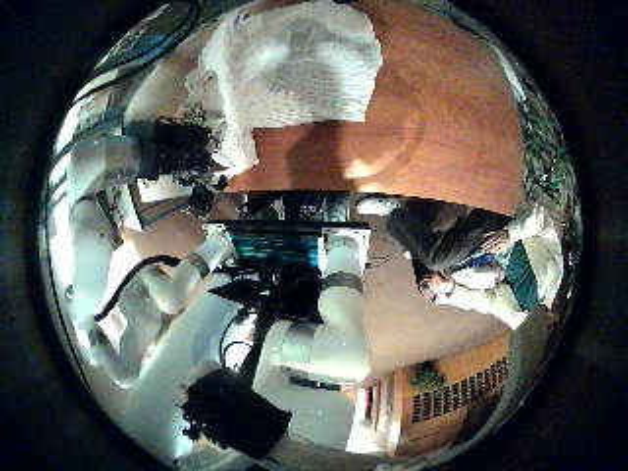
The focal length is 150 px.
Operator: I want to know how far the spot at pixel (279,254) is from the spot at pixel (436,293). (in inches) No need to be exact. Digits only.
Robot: 30
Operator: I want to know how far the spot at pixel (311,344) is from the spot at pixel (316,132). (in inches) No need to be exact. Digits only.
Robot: 14
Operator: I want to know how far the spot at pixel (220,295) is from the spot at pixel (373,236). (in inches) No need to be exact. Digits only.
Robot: 43
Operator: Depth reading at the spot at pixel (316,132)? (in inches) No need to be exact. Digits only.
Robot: 10
